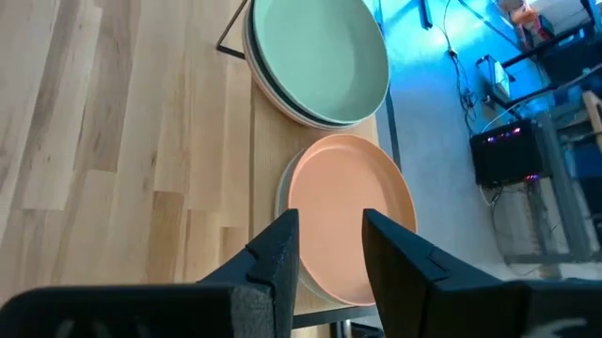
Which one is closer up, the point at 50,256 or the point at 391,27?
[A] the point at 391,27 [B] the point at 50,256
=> [B]
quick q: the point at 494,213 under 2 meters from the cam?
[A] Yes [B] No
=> [B]
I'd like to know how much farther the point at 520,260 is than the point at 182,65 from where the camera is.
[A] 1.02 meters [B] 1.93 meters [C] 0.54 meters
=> [B]
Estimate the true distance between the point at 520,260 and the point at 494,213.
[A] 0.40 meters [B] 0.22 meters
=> [A]
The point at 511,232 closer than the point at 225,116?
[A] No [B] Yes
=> [A]
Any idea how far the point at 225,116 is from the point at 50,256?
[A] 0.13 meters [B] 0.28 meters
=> [B]
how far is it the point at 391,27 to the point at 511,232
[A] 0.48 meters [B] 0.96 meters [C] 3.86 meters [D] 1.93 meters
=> [D]
